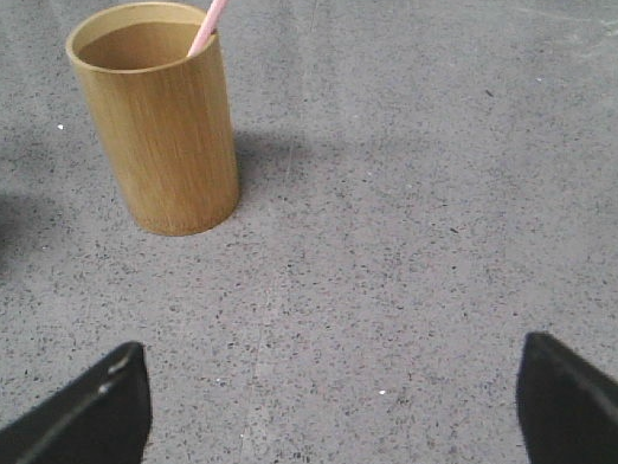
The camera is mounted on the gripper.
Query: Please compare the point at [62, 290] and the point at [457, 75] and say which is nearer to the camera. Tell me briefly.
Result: The point at [62, 290], I think.
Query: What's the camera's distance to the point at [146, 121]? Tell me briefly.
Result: 32.3 cm or so.
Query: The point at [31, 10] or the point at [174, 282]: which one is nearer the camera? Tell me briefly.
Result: It looks like the point at [174, 282] is nearer.
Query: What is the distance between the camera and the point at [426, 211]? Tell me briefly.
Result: I'd estimate 41.3 cm.
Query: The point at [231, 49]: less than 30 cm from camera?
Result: no
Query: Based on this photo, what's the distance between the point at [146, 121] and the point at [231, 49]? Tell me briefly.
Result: 27.0 cm
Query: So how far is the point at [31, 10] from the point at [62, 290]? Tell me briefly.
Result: Estimated: 38.9 cm.
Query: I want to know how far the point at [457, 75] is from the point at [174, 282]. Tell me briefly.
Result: Roughly 32.4 cm in a straight line.
